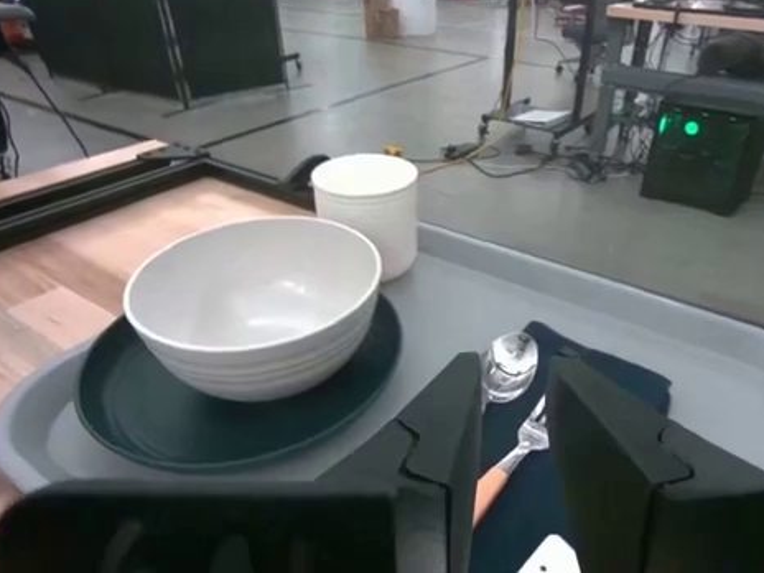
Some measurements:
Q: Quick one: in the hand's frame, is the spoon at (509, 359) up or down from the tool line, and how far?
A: Down: 12.2 centimetres.
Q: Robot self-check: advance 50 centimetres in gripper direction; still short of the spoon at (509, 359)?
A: No.
